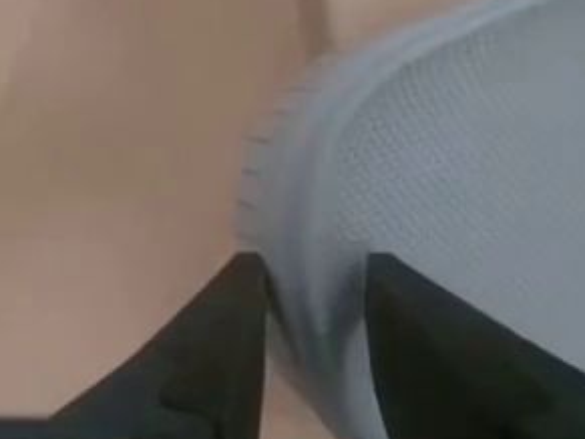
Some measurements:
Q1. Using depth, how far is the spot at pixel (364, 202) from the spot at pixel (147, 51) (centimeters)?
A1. 15.5 centimeters

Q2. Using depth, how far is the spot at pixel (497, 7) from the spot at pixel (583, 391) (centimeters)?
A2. 8.7 centimeters

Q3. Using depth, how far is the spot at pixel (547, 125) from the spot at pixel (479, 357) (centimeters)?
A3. 8.7 centimeters

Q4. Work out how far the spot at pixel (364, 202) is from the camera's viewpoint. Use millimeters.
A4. 125 millimeters

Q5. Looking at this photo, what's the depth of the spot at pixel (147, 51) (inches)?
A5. 9.8 inches

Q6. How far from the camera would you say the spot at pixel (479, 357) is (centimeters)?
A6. 7.2 centimeters

